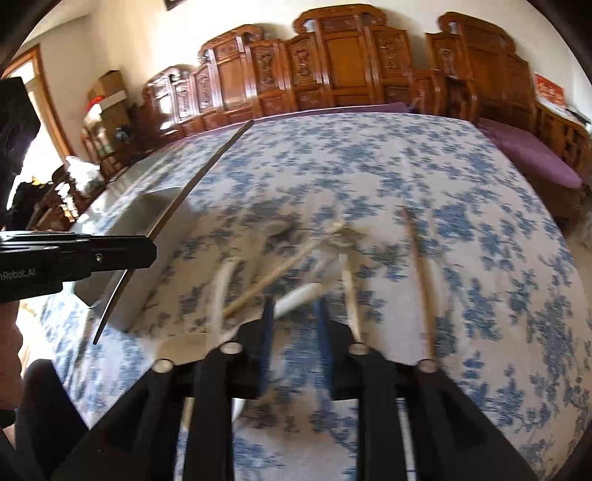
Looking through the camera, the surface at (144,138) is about 158.7 centimeters away.
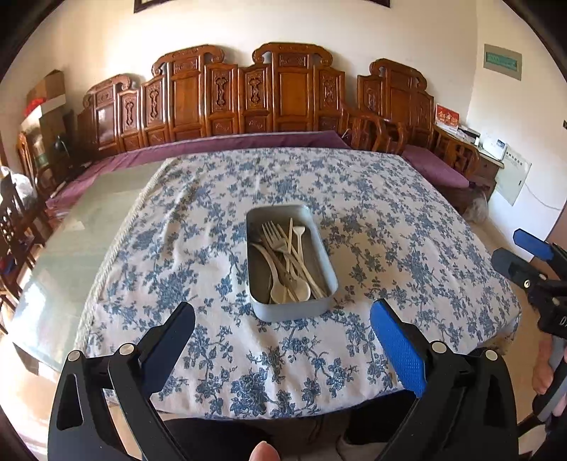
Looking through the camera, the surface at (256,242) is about 40.2 centimeters away.
